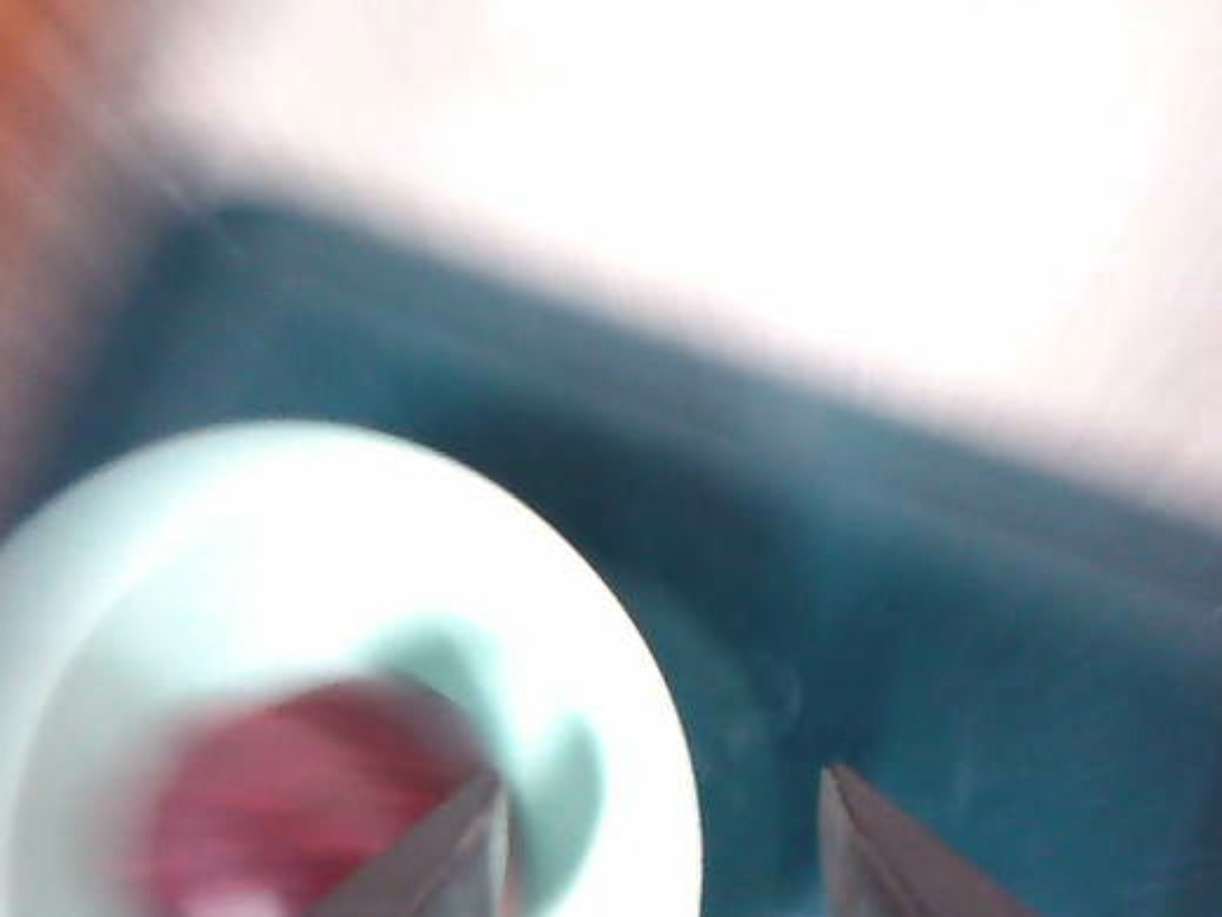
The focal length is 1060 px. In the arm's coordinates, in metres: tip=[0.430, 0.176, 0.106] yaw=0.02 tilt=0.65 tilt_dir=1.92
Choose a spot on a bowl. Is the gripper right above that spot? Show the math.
Bowl: at (614, 770)
Going straight down, the gripper lands at: (758, 810)
Gap right in the image ≈ -0.023 m
Gap up in the image ≈ 0.006 m
Image right, in the arm's axes = (cos(yaw), sin(yaw)) = (cos(0.02), sin(0.02)) = (1.000, 0.020)
Image up, in the arm's axes = (-sin(yaw), cos(yaw)) = (-0.020, 1.000)
Move = gap right × image right + gap up × image up = -0.023 × (1.000, 0.020) + 0.006 × (-0.020, 1.000) = (-0.023, 0.006) m
Goal = tip + move = (0.430, 0.176) + (-0.023, 0.006) = (0.407, 0.182) m
Length of the move = √((-0.023)² + 0.006²) = 0.024 m
Lined up (within 0.02 m)? 0.024 ≥ 0.02, so no
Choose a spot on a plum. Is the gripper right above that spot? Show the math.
Plum: at (276, 826)
Going straight down, the gripper lands at: (758, 810)
Gap right in the image ≈ -0.075 m
Gap up in the image ≈ -0.003 m
Image right, in the arm's axes = (cos(yaw), sin(yaw)) = (cos(0.02), sin(0.02)) = (1.000, 0.020)
Image up, in the arm's axes = (-sin(yaw), cos(yaw)) = (-0.020, 1.000)
Move = gap right × image right + gap up × image up = -0.075 × (1.000, 0.020) + (-0.003) × (-0.020, 1.000) = (-0.075, -0.005) m
Goal = tip + move = (0.430, 0.176) + (-0.075, -0.005) = (0.355, 0.171) m
Length of the move = √((-0.075)² + (-0.005)²) = 0.075 m
Lined up (within 0.02 m)? 0.075 ≥ 0.02, so no
